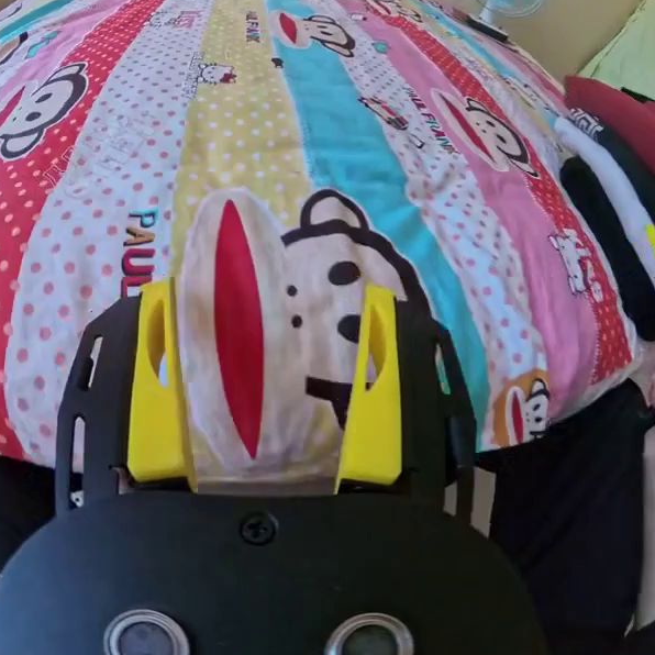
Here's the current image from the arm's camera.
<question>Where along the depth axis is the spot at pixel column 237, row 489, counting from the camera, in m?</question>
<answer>0.184 meters</answer>
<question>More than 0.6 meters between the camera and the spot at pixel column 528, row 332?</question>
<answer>No</answer>
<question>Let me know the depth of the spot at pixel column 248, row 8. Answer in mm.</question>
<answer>412 millimeters</answer>
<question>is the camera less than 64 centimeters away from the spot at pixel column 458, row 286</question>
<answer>Yes</answer>
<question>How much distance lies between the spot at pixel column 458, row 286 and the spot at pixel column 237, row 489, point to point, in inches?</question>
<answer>9.2 inches</answer>
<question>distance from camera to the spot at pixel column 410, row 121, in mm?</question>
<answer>370 millimeters</answer>
